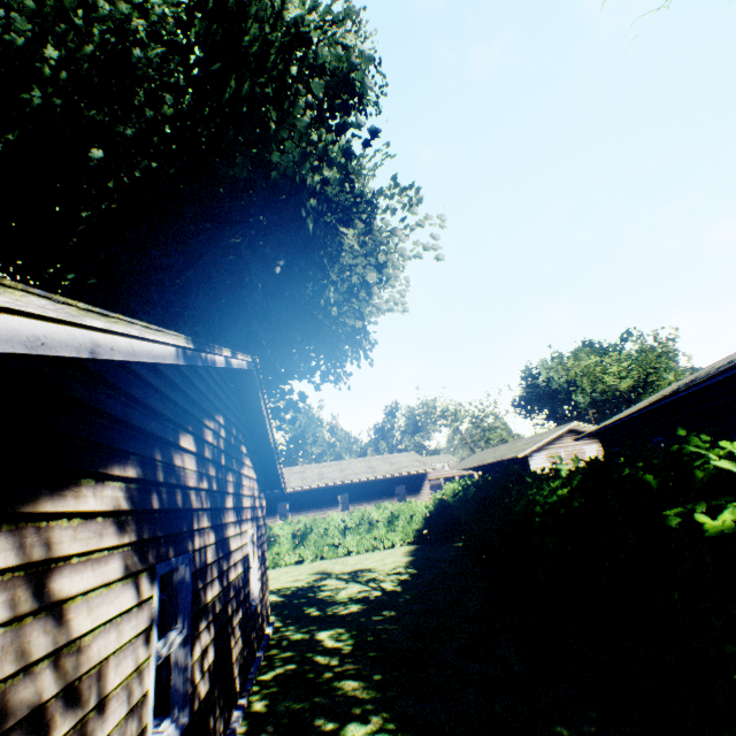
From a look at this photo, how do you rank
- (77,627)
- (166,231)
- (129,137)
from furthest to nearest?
(166,231), (129,137), (77,627)

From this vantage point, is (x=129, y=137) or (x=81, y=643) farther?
(x=129, y=137)

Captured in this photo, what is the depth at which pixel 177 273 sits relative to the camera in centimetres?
996

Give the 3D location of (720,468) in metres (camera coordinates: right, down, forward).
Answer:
(2.18, 0.62, 2.28)

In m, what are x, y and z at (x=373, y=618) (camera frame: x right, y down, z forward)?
(0.14, 6.53, 9.61)

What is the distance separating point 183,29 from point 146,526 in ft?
34.5

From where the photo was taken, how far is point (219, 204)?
497 inches

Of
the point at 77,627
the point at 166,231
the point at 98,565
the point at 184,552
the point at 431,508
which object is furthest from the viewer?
the point at 431,508

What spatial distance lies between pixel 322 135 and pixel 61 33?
5.63 meters

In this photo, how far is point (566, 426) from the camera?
32938 mm

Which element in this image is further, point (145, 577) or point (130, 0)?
point (130, 0)

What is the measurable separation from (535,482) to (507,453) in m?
32.4

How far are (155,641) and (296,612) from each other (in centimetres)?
943

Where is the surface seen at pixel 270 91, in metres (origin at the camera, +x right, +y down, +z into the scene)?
(-2.21, -6.30, 8.38)

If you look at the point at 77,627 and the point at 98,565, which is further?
the point at 98,565

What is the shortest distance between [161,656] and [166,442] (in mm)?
1919

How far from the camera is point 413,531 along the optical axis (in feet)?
71.1

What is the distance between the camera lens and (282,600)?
12828 mm

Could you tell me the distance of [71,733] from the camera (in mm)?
2117

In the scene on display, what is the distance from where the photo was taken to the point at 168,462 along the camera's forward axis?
389 cm

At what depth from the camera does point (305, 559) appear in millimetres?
21203

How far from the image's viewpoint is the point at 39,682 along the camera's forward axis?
192 cm

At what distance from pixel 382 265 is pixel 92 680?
1804cm
